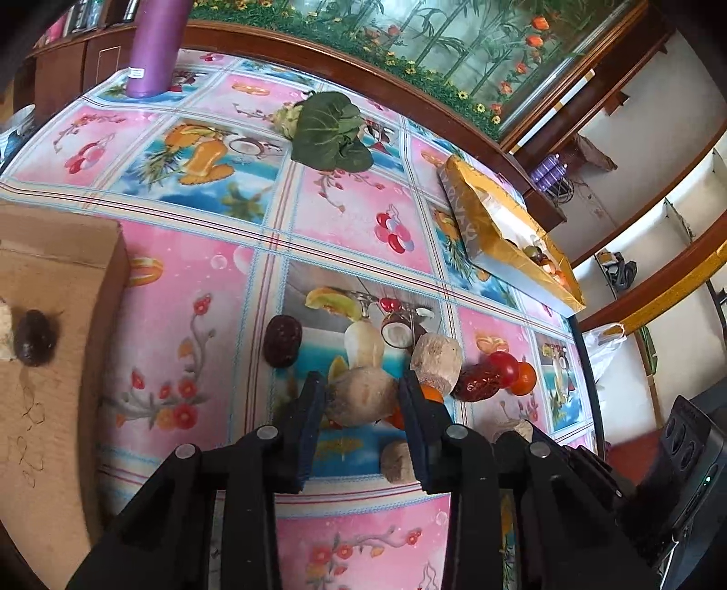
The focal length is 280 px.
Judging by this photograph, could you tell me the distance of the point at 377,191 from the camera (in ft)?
0.864

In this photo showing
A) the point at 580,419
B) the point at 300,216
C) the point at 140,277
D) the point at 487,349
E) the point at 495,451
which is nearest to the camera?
the point at 495,451

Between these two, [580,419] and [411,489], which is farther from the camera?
[580,419]

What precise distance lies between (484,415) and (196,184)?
0.912 ft

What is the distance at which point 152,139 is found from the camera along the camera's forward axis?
0.158 metres

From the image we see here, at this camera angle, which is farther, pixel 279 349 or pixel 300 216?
pixel 300 216

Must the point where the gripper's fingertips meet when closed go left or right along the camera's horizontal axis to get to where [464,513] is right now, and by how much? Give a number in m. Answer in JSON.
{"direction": "right", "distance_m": 0.023}

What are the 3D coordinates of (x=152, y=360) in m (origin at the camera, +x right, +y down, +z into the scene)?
(-0.101, 0.027, 0.105)

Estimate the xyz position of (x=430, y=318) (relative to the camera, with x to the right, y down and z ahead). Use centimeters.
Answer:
(5.2, 1.0, 20.9)

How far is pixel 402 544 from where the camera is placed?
11.5cm

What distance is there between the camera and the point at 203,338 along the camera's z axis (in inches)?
4.89

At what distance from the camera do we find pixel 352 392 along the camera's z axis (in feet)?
0.372

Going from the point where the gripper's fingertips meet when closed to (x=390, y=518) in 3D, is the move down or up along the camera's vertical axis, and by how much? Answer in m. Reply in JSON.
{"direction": "down", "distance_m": 0.084}

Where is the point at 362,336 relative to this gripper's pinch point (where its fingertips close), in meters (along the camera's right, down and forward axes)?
(0.001, -0.016, 0.042)

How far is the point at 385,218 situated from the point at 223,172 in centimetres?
14.7

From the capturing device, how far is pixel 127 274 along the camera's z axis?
11.2cm

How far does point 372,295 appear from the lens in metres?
0.192

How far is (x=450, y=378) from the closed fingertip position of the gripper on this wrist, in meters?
0.056

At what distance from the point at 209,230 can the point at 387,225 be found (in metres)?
0.150

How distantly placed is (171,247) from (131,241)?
29 millimetres

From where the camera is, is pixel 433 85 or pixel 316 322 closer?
pixel 316 322

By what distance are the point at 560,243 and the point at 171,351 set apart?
1.812 metres

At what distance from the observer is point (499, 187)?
0.391 meters

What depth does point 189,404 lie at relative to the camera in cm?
10.6

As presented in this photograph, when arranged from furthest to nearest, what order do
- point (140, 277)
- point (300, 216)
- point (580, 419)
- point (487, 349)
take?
1. point (580, 419)
2. point (487, 349)
3. point (300, 216)
4. point (140, 277)

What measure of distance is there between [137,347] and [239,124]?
0.235 meters

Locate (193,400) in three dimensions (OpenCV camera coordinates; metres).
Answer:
(-0.079, 0.045, 0.108)
